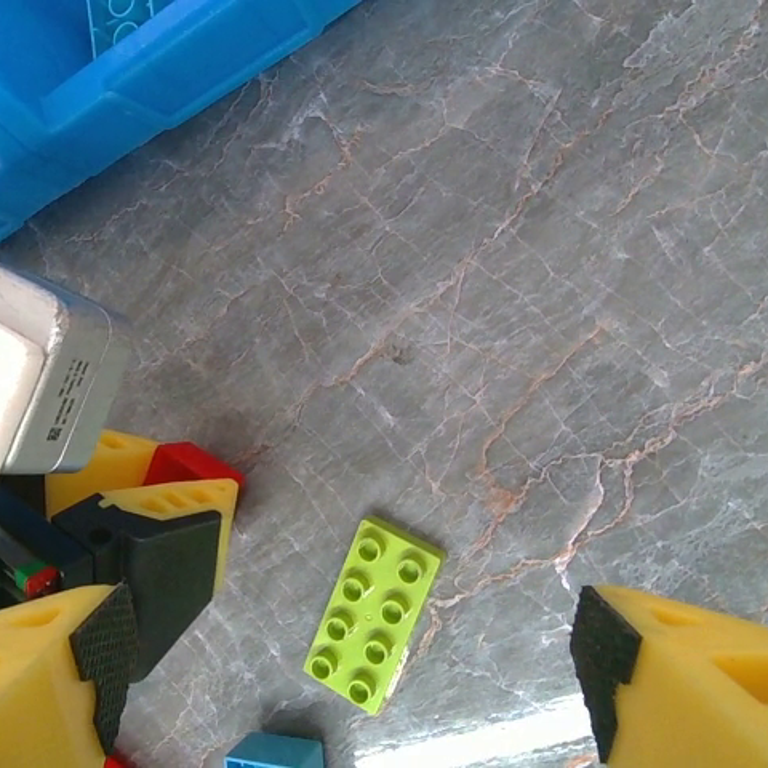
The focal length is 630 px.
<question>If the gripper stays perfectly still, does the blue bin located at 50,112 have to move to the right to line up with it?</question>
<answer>yes</answer>
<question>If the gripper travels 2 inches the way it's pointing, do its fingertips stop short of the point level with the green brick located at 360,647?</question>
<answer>yes</answer>
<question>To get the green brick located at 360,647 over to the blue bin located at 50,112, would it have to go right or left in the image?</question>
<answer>left</answer>
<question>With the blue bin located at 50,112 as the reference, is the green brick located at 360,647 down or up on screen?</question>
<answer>down</answer>
